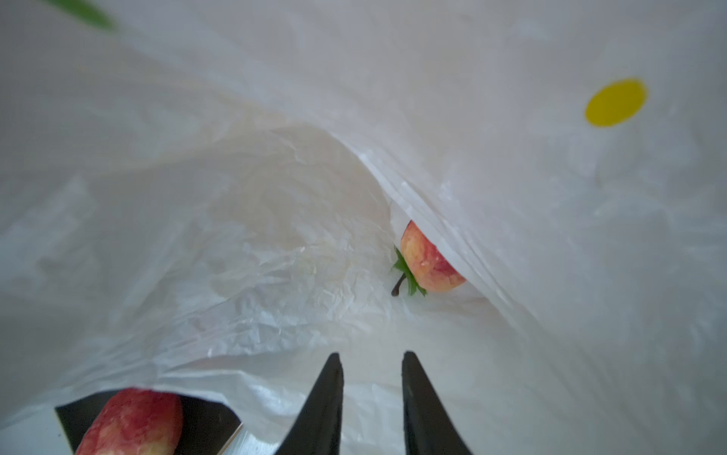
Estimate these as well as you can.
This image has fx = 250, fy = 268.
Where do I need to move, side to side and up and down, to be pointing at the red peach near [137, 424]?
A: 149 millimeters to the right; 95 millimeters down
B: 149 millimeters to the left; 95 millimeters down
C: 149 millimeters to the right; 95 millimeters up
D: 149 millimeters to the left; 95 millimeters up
B

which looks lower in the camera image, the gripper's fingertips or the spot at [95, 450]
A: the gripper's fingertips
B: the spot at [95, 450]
B

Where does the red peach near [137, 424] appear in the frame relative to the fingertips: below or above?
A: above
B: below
B

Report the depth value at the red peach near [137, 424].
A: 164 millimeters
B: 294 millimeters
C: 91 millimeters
A

